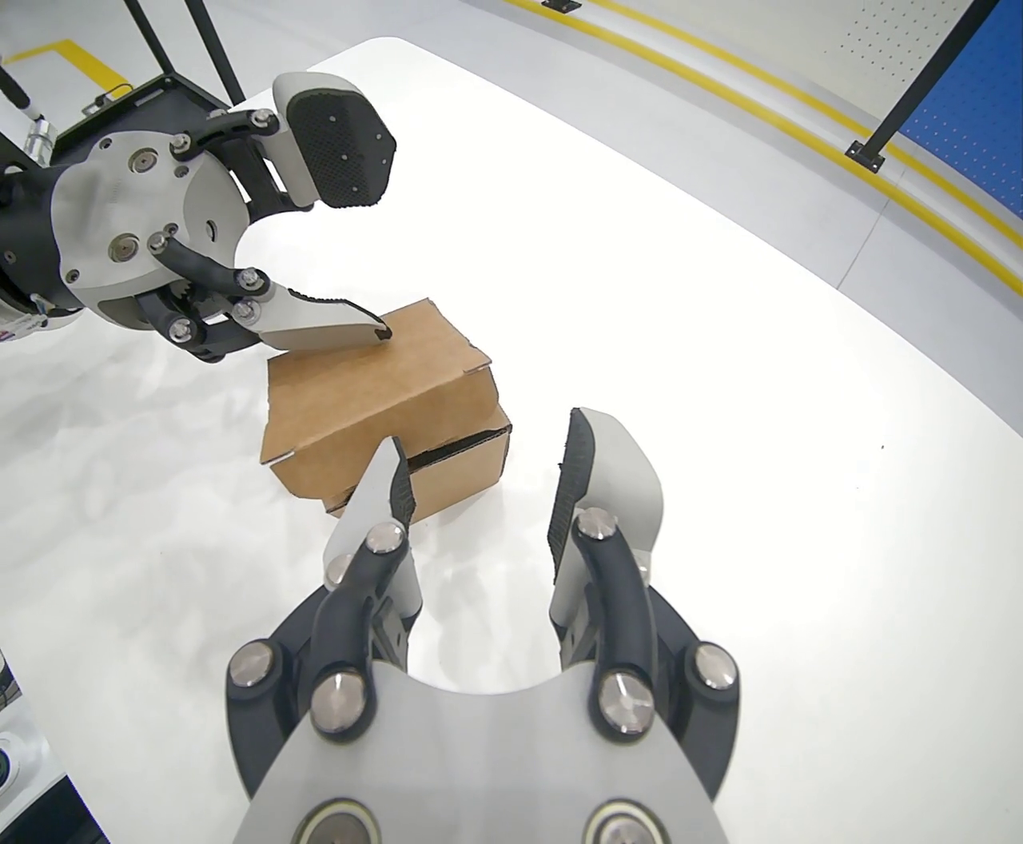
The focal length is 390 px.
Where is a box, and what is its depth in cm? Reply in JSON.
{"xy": [424, 388], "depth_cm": 14.9}
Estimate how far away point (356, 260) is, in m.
0.30
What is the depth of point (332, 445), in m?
0.13
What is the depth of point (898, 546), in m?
0.23
